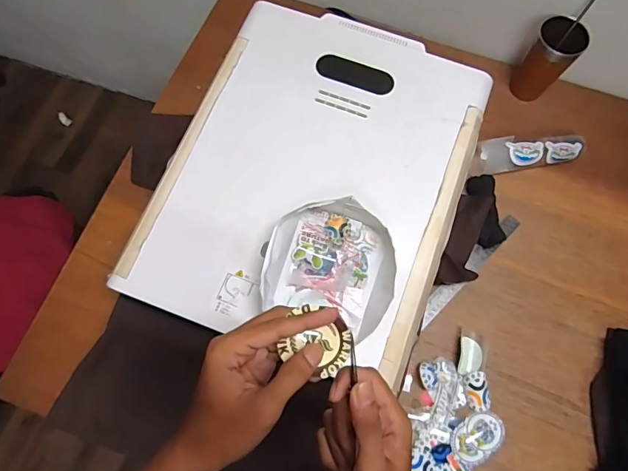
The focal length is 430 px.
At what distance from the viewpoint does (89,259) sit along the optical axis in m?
0.738

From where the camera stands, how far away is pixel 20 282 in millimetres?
1026

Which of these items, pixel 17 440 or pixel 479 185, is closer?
pixel 479 185

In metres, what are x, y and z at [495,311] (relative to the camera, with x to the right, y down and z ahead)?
(0.305, 0.128, 0.724)

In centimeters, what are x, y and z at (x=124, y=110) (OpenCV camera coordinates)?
(-75.4, -49.9, 172.9)

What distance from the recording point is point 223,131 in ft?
2.062

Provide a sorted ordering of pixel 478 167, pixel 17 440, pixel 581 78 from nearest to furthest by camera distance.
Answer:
1. pixel 478 167
2. pixel 581 78
3. pixel 17 440

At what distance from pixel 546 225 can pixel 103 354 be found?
773mm

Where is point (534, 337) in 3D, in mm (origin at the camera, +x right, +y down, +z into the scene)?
(367, 170, 716)

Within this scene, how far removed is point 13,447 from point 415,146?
151.1cm

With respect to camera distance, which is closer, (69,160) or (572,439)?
(572,439)

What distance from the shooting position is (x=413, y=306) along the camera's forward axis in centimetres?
56.4

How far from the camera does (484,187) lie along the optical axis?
774mm

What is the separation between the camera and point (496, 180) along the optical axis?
0.779 metres

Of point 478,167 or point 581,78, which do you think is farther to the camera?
point 581,78

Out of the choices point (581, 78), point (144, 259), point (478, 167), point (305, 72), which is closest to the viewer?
point (144, 259)

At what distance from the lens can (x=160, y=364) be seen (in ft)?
2.090

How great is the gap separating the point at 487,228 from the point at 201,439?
0.586m

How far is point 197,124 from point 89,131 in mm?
1289

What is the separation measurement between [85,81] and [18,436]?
53.04 inches

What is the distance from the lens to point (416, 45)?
2.231ft

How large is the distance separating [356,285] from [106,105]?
157.6 cm

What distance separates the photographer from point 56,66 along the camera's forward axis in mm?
1799
